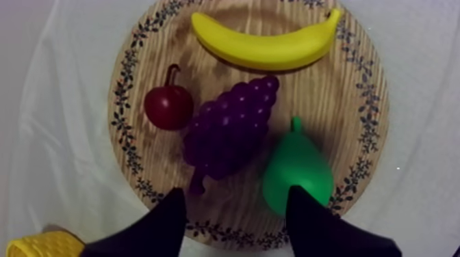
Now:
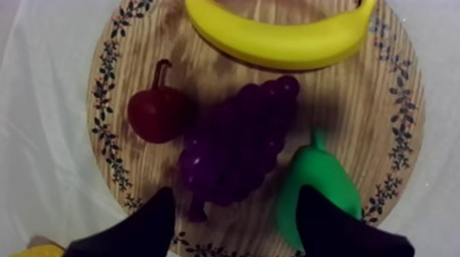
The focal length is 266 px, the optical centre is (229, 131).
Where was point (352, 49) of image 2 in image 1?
[319, 52]
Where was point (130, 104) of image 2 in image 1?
[146, 99]
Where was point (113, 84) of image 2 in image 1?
[131, 84]
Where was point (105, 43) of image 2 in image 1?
[126, 51]
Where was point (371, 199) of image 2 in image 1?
[345, 179]
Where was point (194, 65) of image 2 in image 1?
[197, 70]
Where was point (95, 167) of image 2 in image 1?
[112, 155]
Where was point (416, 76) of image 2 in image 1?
[379, 73]
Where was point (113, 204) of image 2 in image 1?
[126, 187]
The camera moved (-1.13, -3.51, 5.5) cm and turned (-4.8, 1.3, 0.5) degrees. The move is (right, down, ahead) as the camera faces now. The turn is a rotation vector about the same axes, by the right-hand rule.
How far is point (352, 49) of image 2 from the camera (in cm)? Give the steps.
In image 1: (319, 52)
Lens distortion: too large to triangulate
Depth ≈ 18.3 cm
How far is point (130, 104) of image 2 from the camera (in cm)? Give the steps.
In image 1: (146, 99)
Lens distortion: too large to triangulate
Depth ≈ 20.7 cm
